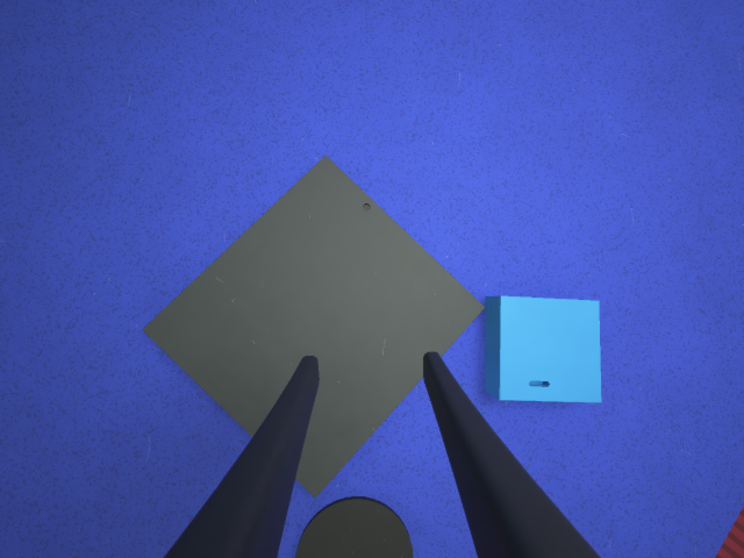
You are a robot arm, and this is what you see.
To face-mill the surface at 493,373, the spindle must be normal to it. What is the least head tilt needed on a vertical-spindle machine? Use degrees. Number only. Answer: 90
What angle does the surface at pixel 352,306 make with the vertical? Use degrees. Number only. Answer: 90
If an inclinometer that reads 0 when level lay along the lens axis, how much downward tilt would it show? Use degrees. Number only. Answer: 84
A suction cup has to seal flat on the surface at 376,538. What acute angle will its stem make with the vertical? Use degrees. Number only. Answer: 0
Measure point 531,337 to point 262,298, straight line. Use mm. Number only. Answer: 230
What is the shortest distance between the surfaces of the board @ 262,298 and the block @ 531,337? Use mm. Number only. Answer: 4
